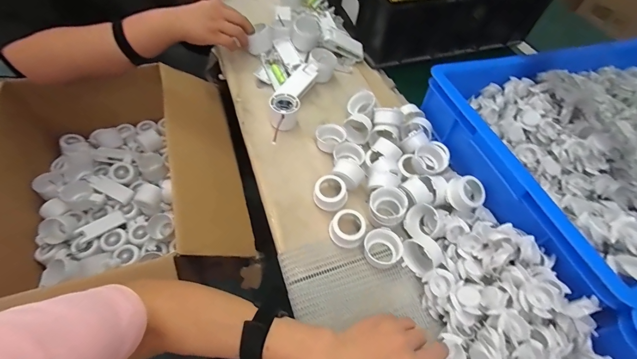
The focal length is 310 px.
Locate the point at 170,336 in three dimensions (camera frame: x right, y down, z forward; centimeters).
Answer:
(-14.5, 15.3, 30.2)

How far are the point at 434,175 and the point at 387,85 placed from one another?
0.278 m

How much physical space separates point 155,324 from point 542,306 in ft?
1.378

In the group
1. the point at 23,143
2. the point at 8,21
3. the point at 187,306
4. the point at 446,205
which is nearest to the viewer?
the point at 187,306

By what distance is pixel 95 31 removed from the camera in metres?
0.578

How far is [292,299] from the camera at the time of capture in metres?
0.408

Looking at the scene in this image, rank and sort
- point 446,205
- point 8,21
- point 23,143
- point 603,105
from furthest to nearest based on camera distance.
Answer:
point 8,21
point 23,143
point 603,105
point 446,205

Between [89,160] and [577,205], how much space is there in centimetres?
101.9

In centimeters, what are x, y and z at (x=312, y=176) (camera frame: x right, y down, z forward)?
(-1.0, -0.5, 52.2)

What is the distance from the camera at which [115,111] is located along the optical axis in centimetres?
90.5

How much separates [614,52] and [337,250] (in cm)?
70.8

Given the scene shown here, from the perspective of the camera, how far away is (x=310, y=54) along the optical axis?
25.19 inches

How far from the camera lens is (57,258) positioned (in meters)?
0.658

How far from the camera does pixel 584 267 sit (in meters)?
0.356

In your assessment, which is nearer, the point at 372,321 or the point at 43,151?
the point at 372,321

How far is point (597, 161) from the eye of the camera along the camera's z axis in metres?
0.497

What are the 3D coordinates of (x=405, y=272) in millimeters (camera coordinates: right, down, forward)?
(124, 132, 439)

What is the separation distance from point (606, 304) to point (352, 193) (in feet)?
1.076

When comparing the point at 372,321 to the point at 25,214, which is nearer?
the point at 372,321

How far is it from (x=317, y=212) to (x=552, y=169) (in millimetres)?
396

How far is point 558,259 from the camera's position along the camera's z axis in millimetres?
387

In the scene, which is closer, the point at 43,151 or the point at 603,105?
the point at 603,105

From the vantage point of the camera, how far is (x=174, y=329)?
0.305 metres
